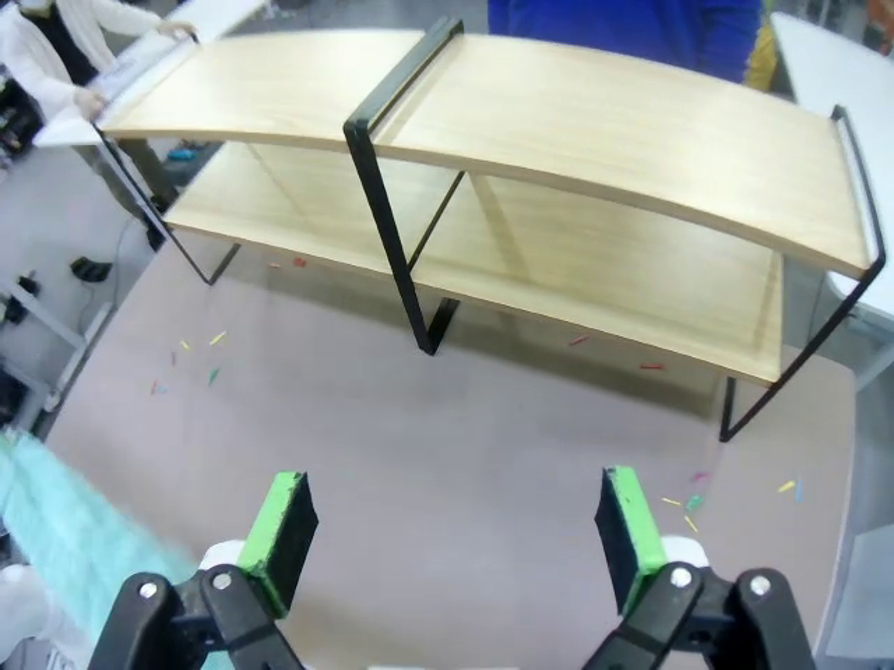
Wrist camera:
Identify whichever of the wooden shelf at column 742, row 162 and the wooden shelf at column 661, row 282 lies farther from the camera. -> I think the wooden shelf at column 661, row 282.
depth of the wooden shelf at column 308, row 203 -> Roughly 0.611 metres from the viewpoint.
